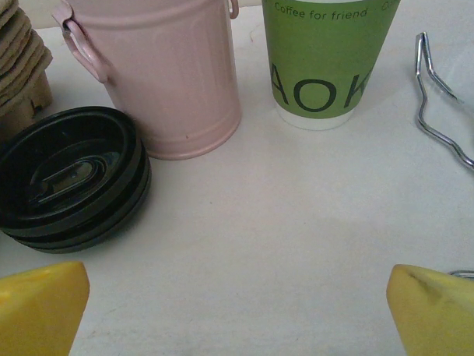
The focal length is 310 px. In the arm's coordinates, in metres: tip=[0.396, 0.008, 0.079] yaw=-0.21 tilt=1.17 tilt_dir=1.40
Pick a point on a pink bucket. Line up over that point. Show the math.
Pink bucket: at (153, 40)
Spot straight below the gripper: (249, 330)
Offset right in the image ≈ -0.041 m
Offset up in the image ≈ 0.112 m
Image right, in the arm's axes = (cos(yaw), sin(yaw)) = (cos(-0.21), sin(-0.21)) = (0.978, -0.208)
Image up, in the arm's axes = (-sin(yaw), cos(yaw)) = (0.208, 0.978)
Move = offset right × image right + offset up × image up = -0.041 × (0.978, -0.208) + 0.112 × (0.208, 0.978) = (-0.017, 0.118) m
New position = tip + move = (0.396, 0.008) + (-0.017, 0.118) = (0.379, 0.126) m
Length of the move = √((-0.017)² + 0.118²) = 0.119 m
Lined up to begin with (within 0.02 m)? 0.119 ≥ 0.02, so no
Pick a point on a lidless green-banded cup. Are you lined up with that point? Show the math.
Lidless green-banded cup: at (326, 29)
Spot straight below the gripper: (249, 330)
Offset right in the image ≈ 0.046 m
Offset up in the image ≈ 0.123 m
Image right, in the arm's axes = (cos(yaw), sin(yaw)) = (cos(-0.21), sin(-0.21)) = (0.978, -0.208)
Image up, in the arm's axes = (-sin(yaw), cos(yaw)) = (0.208, 0.978)
Move = offset right × image right + offset up × image up = 0.046 × (0.978, -0.208) + 0.123 × (0.208, 0.978) = (0.071, 0.111) m
New position = tip + move = (0.396, 0.008) + (0.071, 0.111) = (0.467, 0.119) m
Length of the move = √(0.071² + 0.111²) = 0.132 m
Lined up (within 0.02 m)? 0.132 ≥ 0.02, so no
